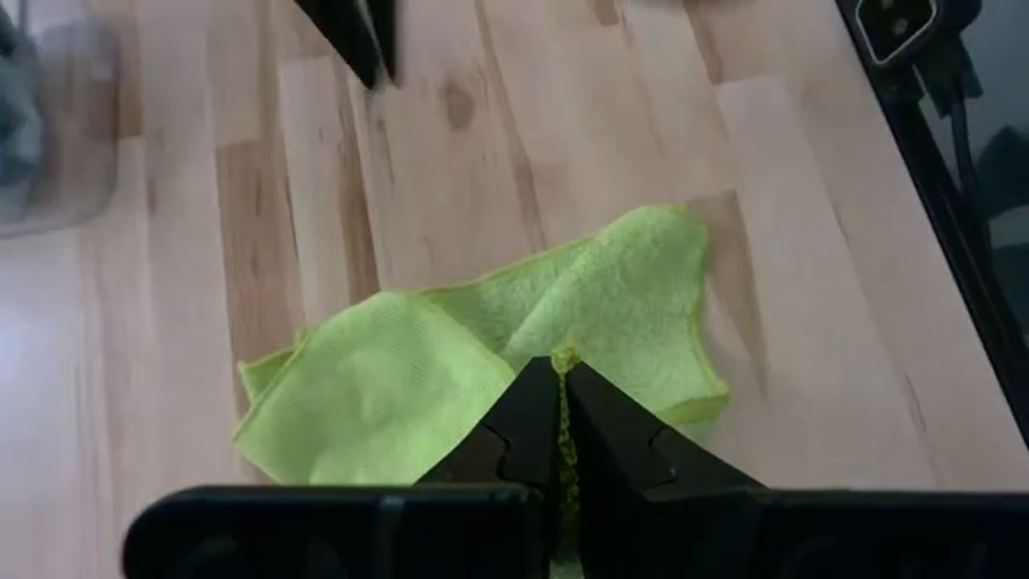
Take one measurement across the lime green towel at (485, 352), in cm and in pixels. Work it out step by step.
Real span ≈ 24.7 cm
Edges: (249, 395), (699, 314)
Apparent span = √((699 - 249)² + (395 - 314)²) = 457 px
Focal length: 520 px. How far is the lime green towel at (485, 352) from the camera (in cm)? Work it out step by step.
Distance from the camera = focal length × real span / apparent span = 520 × 24.7 / 457 = 28.1 cm
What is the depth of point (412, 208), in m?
0.308
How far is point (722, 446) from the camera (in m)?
0.274
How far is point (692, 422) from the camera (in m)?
0.274
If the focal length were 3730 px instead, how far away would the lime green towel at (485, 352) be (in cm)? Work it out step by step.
Distance from the camera = focal length × real span / apparent span = 3730 × 24.7 / 457 = 201.6 cm
